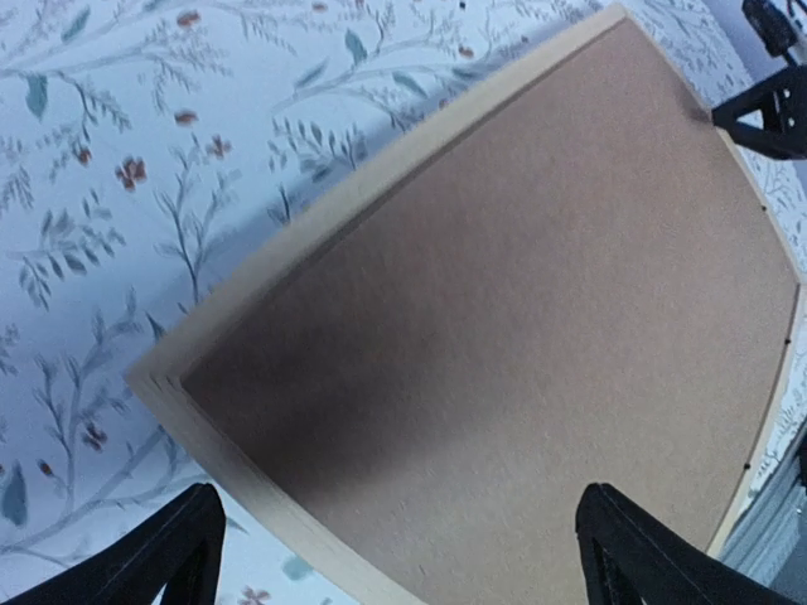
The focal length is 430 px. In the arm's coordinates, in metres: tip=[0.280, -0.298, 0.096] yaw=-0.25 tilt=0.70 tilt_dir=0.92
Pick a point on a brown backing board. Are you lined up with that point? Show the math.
Brown backing board: at (556, 314)
Going straight down, the gripper lands at: (344, 459)
Offset right in the image ~ 0.101 m
Offset up in the image ~ 0.062 m
Image right, in the arm's axes = (cos(yaw), sin(yaw)) = (cos(-0.25), sin(-0.25)) = (0.969, -0.247)
Image up, in the arm's axes = (-sin(yaw), cos(yaw)) = (0.247, 0.969)
Move = offset right * image right + offset up * image up = 0.101 * (0.969, -0.247) + 0.062 * (0.247, 0.969) = (0.113, 0.035) m
Target = tip + move = (0.280, -0.298) + (0.113, 0.035) = (0.393, -0.263) m
Distance to move = sqrt(0.113**2 + 0.035**2) = 0.118 m
Lined up (within 0.02 m)? 0.118 >= 0.02, so no
